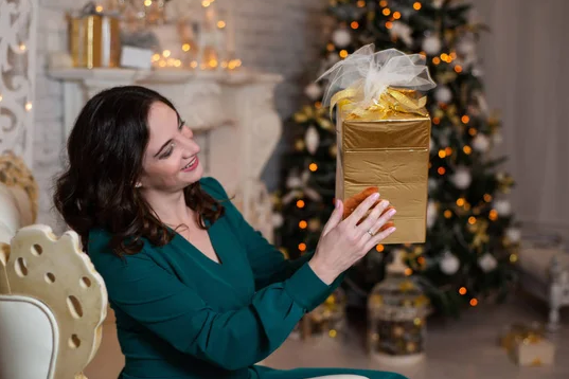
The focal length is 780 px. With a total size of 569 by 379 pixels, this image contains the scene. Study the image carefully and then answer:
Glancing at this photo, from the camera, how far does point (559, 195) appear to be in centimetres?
518

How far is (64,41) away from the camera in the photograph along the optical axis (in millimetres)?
2938

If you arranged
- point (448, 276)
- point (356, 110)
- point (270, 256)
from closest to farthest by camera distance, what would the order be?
point (356, 110) < point (270, 256) < point (448, 276)

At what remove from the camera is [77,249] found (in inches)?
45.9

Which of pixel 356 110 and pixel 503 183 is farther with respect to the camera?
pixel 503 183

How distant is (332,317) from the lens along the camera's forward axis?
150 inches

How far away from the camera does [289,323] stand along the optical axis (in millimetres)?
1516

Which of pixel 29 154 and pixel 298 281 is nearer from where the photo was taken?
pixel 298 281

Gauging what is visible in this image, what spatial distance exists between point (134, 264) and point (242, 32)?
9.32 feet

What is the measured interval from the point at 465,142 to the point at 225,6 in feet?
4.59

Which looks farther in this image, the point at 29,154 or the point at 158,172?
the point at 29,154

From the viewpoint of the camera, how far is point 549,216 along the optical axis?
5203mm

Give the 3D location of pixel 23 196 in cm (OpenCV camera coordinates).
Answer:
(-69, 2, 205)

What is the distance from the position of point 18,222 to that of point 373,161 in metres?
0.85

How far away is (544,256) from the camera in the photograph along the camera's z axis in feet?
14.0

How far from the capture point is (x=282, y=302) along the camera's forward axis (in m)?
1.52

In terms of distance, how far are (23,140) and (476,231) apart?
2270 mm

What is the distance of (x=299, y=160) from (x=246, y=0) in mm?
955

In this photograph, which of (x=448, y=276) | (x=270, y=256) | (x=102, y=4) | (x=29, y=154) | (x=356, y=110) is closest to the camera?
(x=356, y=110)

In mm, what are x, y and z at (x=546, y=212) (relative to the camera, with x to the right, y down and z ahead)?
(1745, 152, 5210)

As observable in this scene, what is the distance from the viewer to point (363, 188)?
1.51 m

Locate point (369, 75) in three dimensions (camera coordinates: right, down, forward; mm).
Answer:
(164, -220, 1503)

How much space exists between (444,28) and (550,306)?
4.91 ft
